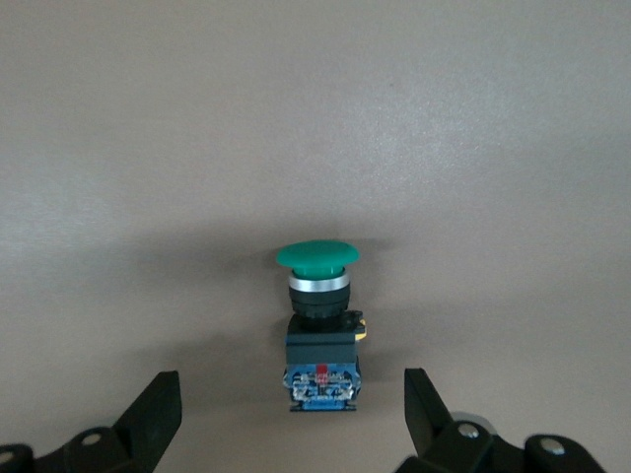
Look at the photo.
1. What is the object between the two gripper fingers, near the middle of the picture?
It is a push button switch with a green mushroom-shaped top.
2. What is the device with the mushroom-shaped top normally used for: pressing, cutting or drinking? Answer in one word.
Pressing
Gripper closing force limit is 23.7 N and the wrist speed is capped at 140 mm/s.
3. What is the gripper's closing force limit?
23.7 N
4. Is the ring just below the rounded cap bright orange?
No, the ring below the cap is silver.
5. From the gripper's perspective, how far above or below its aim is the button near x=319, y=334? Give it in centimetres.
Up: 1.2 cm.
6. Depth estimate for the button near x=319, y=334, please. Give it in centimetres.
About 18.0 cm.
